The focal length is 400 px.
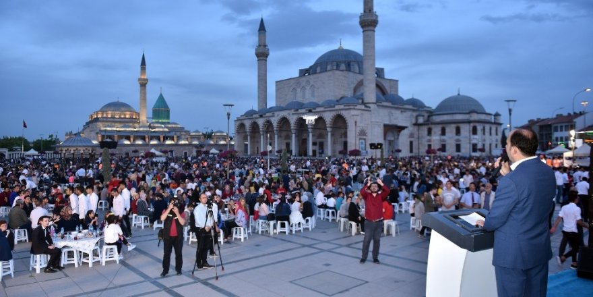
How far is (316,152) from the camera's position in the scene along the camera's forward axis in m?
50.7

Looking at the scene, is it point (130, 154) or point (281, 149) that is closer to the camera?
point (281, 149)

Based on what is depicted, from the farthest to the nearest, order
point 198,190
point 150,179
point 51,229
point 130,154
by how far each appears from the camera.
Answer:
point 130,154
point 150,179
point 198,190
point 51,229

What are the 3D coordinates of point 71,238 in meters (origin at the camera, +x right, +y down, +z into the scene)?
(-4.24, 1.69, 7.46)

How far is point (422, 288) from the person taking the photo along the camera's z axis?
6152 millimetres

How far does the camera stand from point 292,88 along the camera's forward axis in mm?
57000

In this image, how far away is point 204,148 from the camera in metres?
73.9

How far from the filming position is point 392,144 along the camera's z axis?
168ft

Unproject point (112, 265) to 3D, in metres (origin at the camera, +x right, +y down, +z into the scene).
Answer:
(-3.56, 2.26, 7.66)

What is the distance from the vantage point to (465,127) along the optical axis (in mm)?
51125

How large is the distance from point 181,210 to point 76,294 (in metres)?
2.57

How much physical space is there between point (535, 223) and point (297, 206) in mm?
8048

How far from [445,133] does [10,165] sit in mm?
46818

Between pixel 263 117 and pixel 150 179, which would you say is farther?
pixel 263 117

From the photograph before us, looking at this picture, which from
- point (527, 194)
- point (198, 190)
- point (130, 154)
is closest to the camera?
point (527, 194)

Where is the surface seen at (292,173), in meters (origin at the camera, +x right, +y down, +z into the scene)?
(-0.26, 1.44, 23.17)

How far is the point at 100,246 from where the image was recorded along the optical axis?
896 centimetres

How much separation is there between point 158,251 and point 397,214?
8.02m

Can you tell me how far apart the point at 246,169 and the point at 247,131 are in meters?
32.5

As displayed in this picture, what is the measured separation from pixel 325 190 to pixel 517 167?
1150cm

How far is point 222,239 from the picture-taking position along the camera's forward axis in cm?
930

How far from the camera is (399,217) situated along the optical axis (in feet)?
43.0

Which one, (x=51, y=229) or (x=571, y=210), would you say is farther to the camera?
(x=51, y=229)
